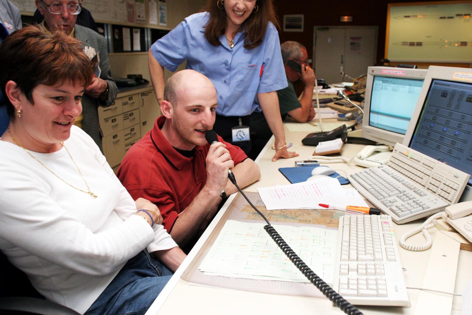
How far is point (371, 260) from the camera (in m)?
0.908
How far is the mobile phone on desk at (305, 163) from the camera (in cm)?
185.4
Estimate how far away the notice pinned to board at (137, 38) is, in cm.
474.2
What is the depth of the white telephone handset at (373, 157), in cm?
188.2
